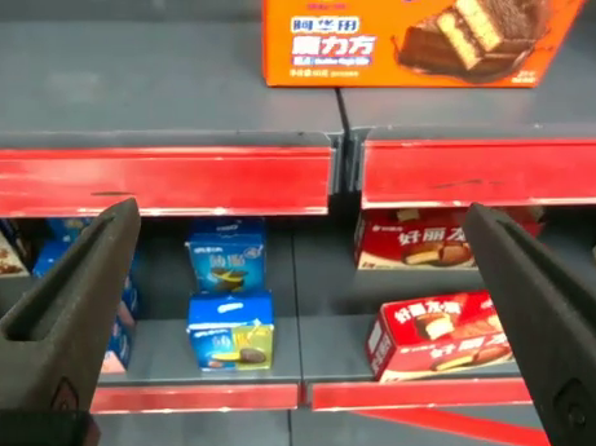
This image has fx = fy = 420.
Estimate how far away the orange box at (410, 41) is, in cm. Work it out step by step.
Physical size ~ 17.2 cm
Edges: (264, 41), (561, 41)
Size in the image = 561 - 264 = 297 px
Depth = focal length * physical size / size in the image = 420 * 17.2 / 297 = 24.3 cm
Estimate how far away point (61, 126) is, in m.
0.242
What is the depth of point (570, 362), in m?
0.079
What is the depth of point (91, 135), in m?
0.237
